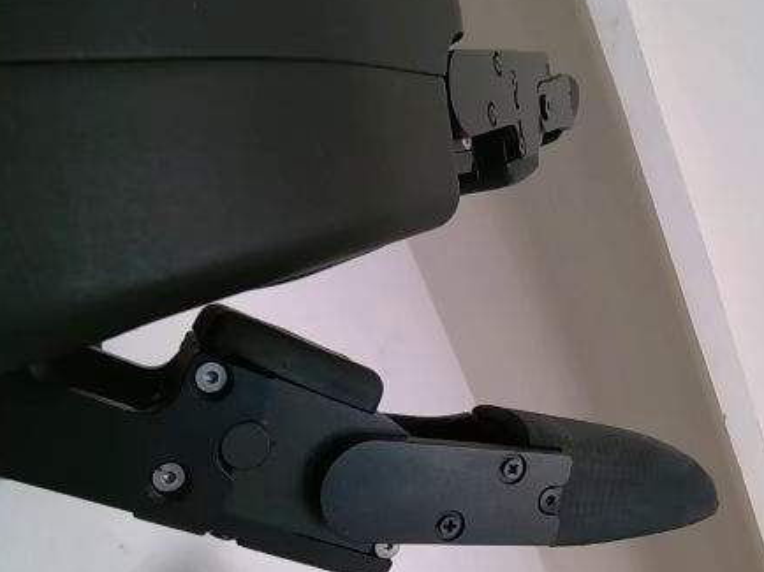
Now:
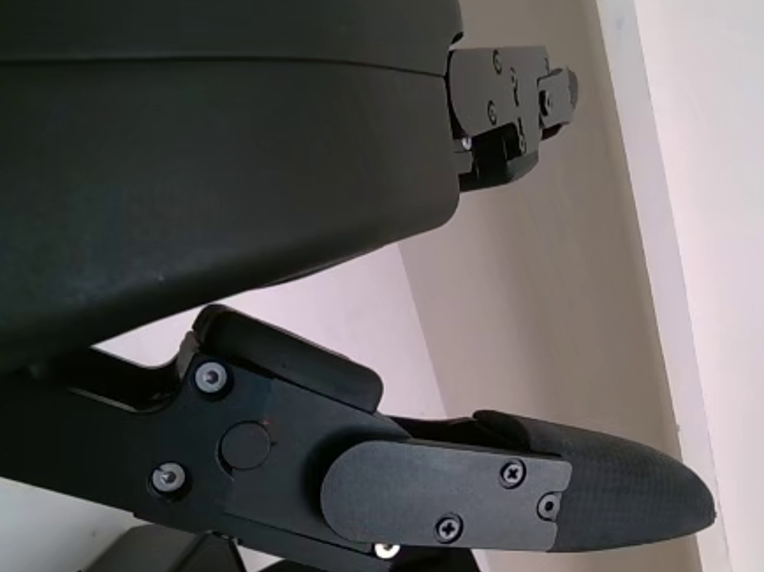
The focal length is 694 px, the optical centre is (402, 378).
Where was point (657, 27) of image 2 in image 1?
[654, 21]
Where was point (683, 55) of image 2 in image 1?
[684, 45]
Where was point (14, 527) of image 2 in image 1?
out of view
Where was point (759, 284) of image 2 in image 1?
out of view
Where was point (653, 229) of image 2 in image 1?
[675, 224]
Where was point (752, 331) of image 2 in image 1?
out of view
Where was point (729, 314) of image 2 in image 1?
out of view
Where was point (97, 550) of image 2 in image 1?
out of view
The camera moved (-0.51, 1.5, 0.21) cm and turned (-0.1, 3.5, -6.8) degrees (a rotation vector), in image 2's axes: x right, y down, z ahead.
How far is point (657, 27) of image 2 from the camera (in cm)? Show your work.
Same point in image 1: (654, 21)
Lens distortion: small
Without the rotation = (654, 21) rotated by (0.1, -3.5, 6.8) degrees = (647, 56)
Disparity in y = 56 - 27 = 29 px
Pixels from centre = 56 - 378 = -322 px
Depth = (focal length * move down - pixels from centre * move ahead) / disparity = (694 * 1.5 - (-322) * 0.21) / 29 = (1041 - (-67.62)) / 29 = 1108.62 / 29 = 38.2 cm
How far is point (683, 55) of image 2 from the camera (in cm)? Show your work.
Same point in image 1: (684, 45)
Lens distortion: small
Without the rotation = (684, 45) rotated by (0.1, -3.5, 6.8) degrees = (672, 84)
Disparity in y = 84 - 55 = 29 px
Pixels from centre = 84 - 378 = -294 px
Depth = (focal length * move down - pixels from centre * move ahead) / disparity = (694 * 1.5 - (-294) * 0.21) / 29 = (1041 - (-61.74)) / 29 = 1102.74 / 29 = 38.0 cm
